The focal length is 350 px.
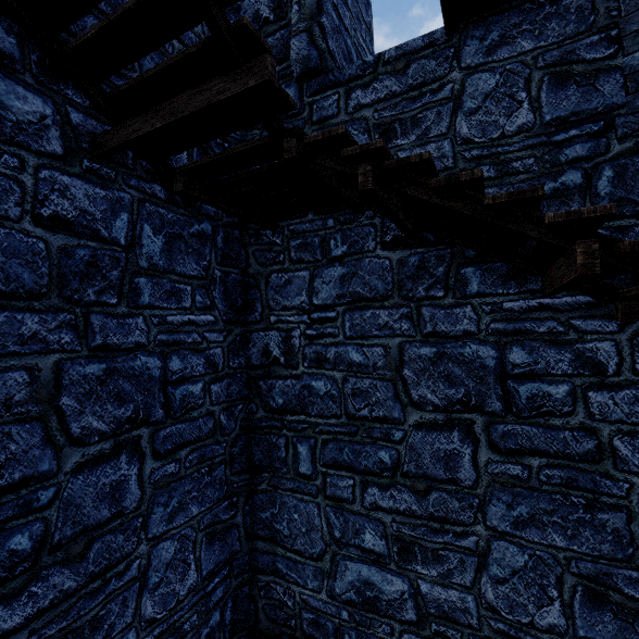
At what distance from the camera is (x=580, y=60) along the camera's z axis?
11.3 ft

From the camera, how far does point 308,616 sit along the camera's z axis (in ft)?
15.6

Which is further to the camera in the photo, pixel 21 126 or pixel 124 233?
pixel 124 233

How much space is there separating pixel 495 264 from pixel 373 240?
1.42 meters

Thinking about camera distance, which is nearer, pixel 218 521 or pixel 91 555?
pixel 91 555

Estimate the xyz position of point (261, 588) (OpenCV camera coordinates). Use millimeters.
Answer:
(-834, 3838, 5037)

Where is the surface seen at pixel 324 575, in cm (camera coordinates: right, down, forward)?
(6, 338, 467)

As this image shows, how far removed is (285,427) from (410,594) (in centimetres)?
244

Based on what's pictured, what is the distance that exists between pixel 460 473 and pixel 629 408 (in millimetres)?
1712

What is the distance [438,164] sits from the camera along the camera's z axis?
13.2ft

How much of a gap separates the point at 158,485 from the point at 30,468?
133 cm

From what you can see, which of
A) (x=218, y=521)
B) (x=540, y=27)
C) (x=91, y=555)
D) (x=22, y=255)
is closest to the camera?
(x=22, y=255)

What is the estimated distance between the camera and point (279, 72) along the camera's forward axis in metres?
5.05

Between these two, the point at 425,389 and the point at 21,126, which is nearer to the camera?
the point at 21,126

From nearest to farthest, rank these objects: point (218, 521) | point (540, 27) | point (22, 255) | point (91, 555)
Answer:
point (22, 255), point (91, 555), point (540, 27), point (218, 521)

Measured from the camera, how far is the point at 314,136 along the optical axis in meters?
2.84

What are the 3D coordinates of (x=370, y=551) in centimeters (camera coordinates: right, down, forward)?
(63, 288, 438)

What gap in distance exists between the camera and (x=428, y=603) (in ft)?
13.3

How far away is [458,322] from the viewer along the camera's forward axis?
155 inches

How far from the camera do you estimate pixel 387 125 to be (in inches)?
170

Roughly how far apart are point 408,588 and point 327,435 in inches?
76.4

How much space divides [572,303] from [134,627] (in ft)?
17.9

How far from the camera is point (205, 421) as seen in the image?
4524 mm
